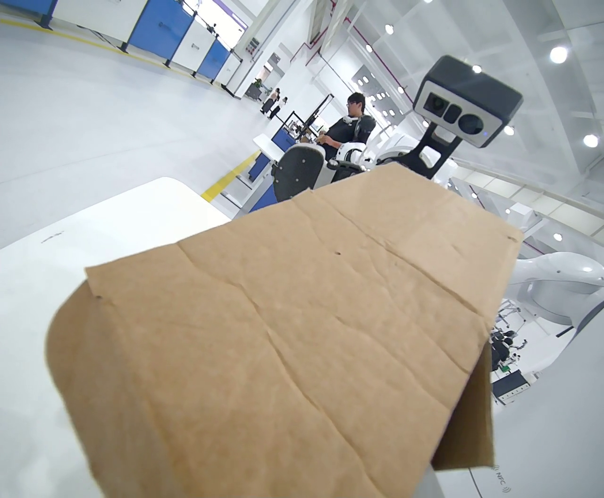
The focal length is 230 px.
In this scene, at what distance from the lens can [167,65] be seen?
162.82 inches

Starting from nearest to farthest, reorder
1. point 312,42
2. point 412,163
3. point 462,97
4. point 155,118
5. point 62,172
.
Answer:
point 462,97 < point 412,163 < point 62,172 < point 155,118 < point 312,42

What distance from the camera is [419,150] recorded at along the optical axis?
23.2 centimetres

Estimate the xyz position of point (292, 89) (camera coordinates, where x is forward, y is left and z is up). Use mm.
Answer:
(5969, 24, 4480)

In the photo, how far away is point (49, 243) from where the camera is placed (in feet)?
0.906

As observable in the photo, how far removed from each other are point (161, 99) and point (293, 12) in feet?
15.176

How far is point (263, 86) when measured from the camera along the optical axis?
19.767 ft

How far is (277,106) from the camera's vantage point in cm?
590.8

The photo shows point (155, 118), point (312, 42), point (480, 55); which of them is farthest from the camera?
point (312, 42)

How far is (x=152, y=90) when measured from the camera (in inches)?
110.92

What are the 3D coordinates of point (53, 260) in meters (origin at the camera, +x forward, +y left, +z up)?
(0.268, 0.306, -0.007)

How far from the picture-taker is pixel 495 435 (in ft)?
1.125

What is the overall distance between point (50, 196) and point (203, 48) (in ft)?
17.196

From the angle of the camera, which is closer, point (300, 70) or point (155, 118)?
point (155, 118)

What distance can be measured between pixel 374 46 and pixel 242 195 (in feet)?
22.260

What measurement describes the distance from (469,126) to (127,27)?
4.747m

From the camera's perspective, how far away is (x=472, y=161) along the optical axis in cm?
667.9

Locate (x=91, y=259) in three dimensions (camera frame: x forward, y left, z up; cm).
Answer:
(30.6, 28.6, -0.6)

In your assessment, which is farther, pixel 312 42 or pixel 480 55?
pixel 312 42

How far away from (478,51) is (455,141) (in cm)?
772.8

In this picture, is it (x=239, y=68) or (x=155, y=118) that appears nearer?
(x=155, y=118)

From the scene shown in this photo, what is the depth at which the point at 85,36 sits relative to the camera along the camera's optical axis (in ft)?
8.135

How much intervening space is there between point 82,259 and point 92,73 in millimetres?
3081
